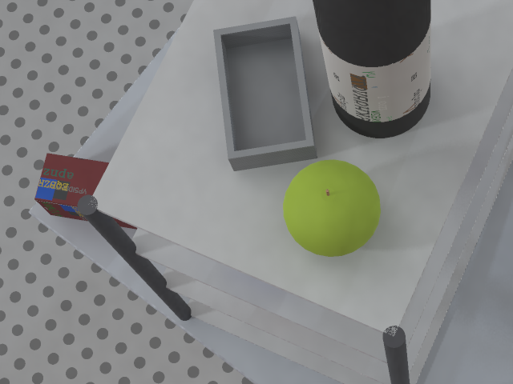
| measured depth of the tray at (264, 94) | 42.8 in |
| far object the surface at (474, 239) vs the surface at (75, 50) | the surface at (75, 50) |
| the surface at (303, 54) distance from lens | 43.2 in |
| the surface at (401, 118) camera depth | 40.5 in |
| nearer to lens (the surface at (191, 310) / the surface at (389, 142)) | the surface at (389, 142) |
| the surface at (187, 18) camera depth | 44.3 in |
| distance from the tray at (264, 94) to the surface at (303, 54) | 2.1 in |
